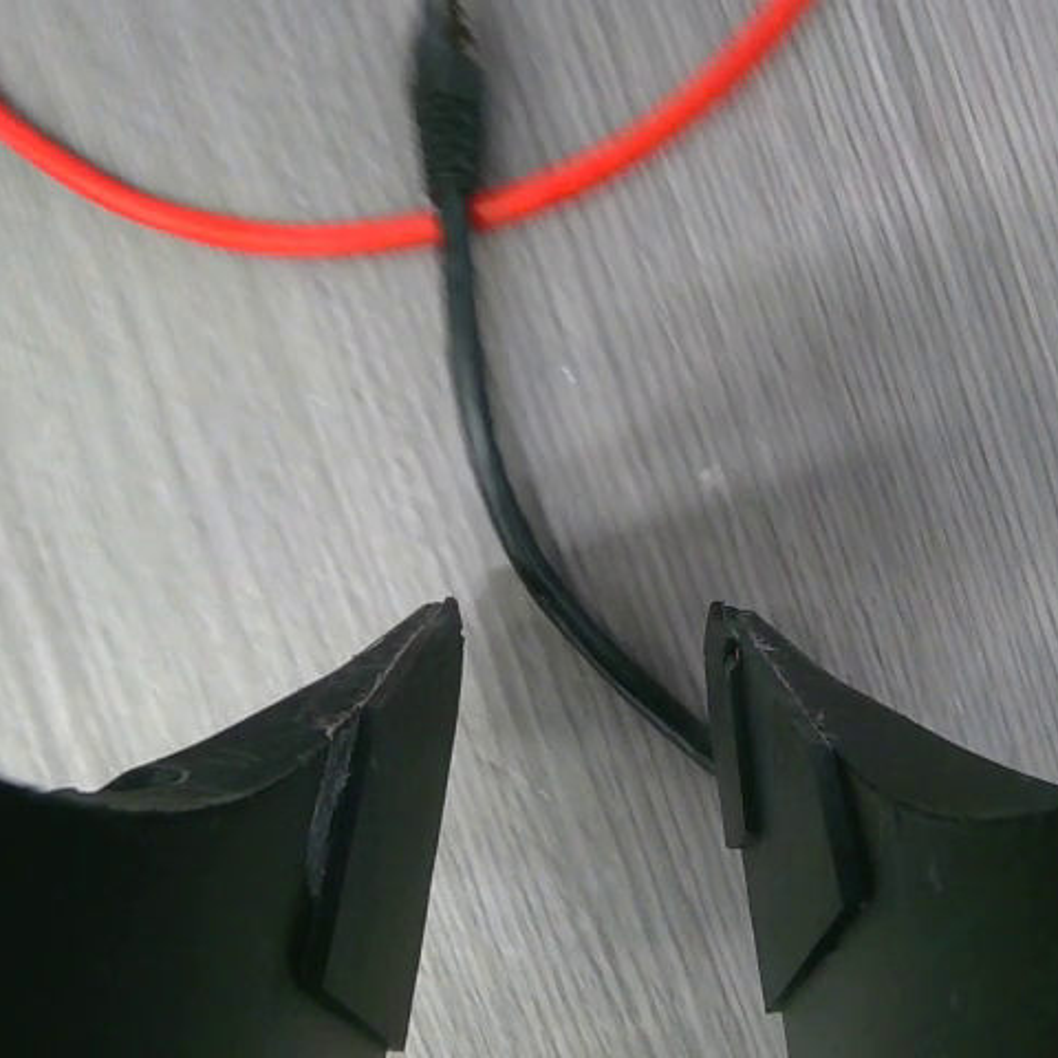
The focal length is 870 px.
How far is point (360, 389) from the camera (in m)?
0.166
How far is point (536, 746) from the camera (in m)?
0.167
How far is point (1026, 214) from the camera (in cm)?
14.7
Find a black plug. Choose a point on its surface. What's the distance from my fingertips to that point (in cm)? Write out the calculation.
Where the fingertips would meet: at (584, 632), depth ≈ 14.9 cm
Black plug: at (448, 82), depth ≈ 14.9 cm
Forward = object depth - fingertip depth = 14.9 - 14.9 = 0.0 cm
Right of the fingertips ≈ -2.4 cm
Down from the fingertips ≈ -9.5 cm
Total distance = √(forward² + right² + down²) = √(0.0² + (-2.4)² + (-9.5)²) = 9.8 cm
